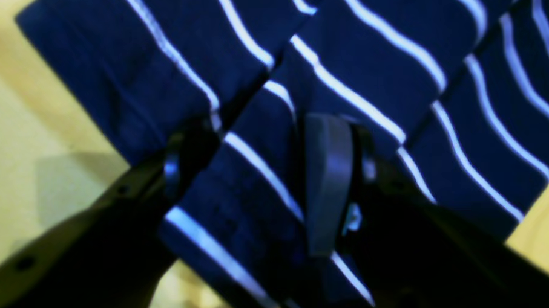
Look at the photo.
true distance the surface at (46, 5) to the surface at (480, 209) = 19.7 cm
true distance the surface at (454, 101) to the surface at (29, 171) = 17.6 cm
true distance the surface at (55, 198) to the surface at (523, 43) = 22.2 cm
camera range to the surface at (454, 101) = 16.0 cm
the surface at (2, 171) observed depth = 9.8 cm
